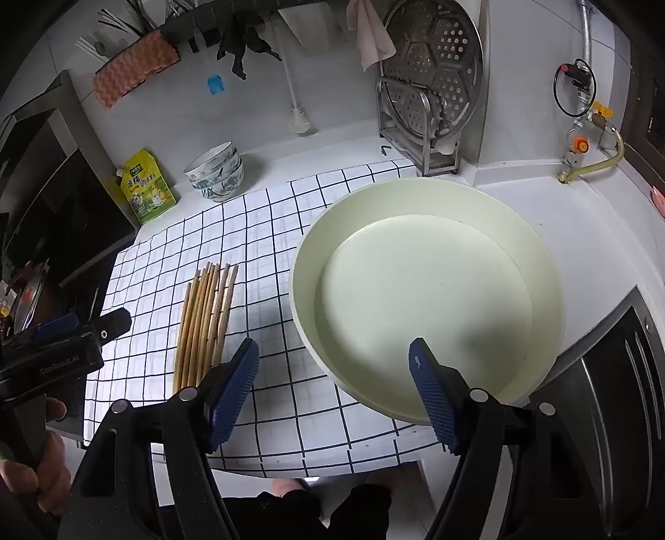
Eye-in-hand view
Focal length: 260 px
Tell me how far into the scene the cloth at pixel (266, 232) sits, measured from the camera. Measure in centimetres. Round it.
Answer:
~41 cm
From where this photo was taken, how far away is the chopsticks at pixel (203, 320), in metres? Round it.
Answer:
~0.33 m
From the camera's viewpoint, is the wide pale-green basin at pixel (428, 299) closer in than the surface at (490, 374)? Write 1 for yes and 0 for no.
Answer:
0
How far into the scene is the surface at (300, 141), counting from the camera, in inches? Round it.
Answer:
~21 in
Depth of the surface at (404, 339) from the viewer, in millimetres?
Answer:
~250 mm
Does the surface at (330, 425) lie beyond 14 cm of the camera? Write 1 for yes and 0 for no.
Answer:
1
